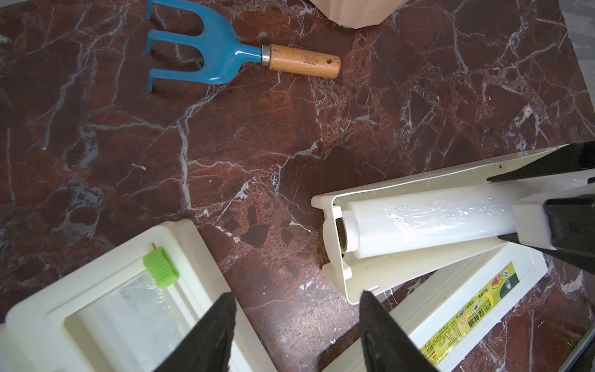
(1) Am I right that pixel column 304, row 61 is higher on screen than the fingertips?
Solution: Yes.
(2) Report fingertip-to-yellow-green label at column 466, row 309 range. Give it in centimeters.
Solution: 27.8 cm.
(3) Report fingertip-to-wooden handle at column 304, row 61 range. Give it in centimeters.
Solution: 21.4 cm.
